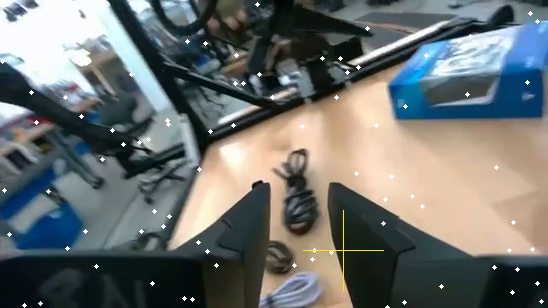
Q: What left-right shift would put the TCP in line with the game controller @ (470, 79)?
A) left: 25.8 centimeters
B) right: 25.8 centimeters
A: B)
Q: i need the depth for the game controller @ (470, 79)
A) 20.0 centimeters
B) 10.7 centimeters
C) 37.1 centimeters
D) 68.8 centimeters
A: C)
